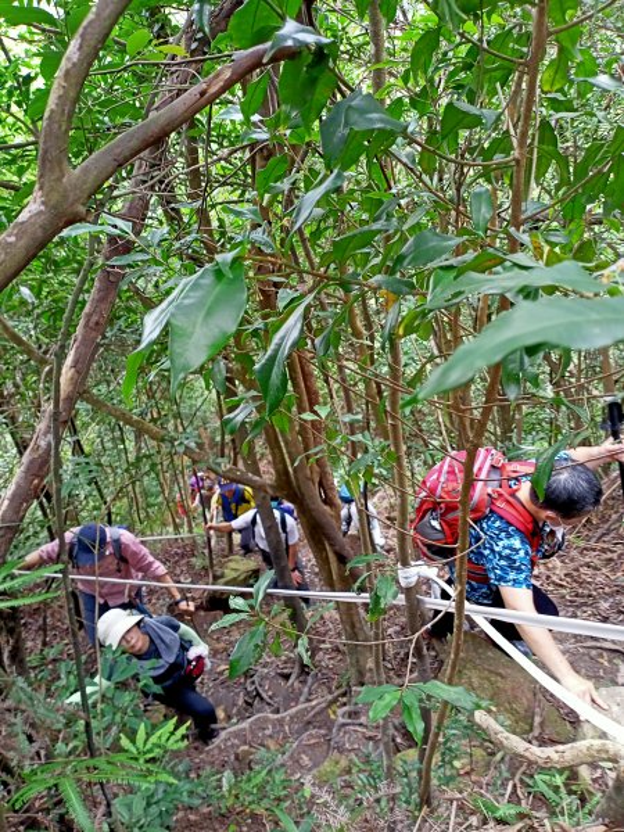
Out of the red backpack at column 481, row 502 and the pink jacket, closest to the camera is the red backpack.
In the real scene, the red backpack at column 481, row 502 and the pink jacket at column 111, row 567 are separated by 5.8 ft, point to point.
